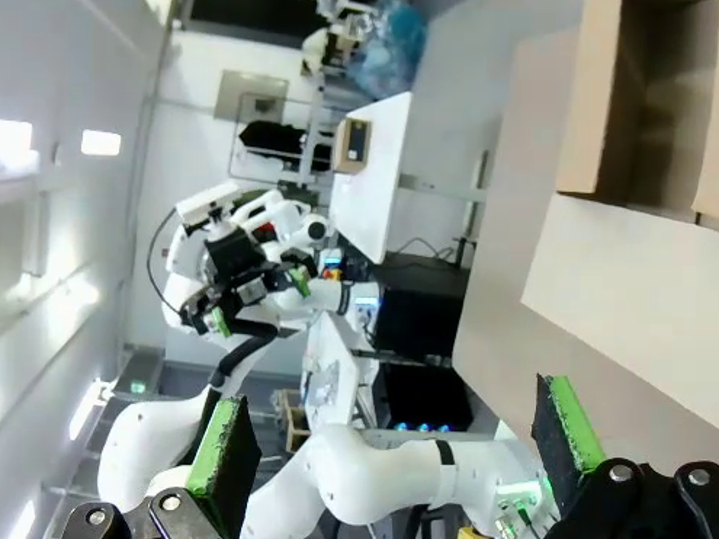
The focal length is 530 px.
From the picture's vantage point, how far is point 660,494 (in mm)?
93

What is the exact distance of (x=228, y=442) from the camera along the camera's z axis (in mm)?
121

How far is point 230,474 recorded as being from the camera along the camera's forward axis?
118 millimetres

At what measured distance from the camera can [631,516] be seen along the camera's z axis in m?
0.089

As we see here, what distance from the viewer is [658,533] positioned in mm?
89

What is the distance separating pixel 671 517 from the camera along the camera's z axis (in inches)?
3.49

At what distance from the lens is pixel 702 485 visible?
0.085m

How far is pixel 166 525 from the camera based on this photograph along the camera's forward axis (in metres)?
0.090
